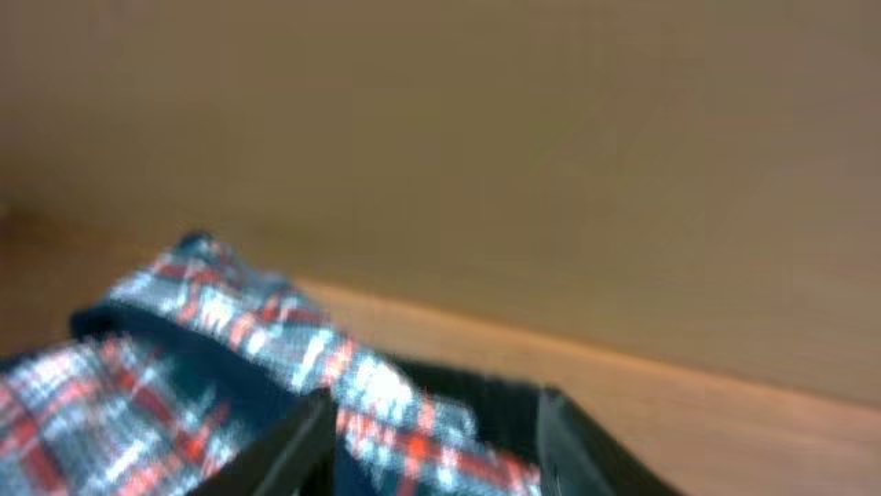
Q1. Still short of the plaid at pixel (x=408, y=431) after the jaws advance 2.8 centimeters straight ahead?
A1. Yep.

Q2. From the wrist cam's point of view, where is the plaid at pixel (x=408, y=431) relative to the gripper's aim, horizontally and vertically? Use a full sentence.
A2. The sideways and vertical offset from the gripper's axis to the plaid at pixel (x=408, y=431) is 1.3 centimeters left and 8.2 centimeters down.

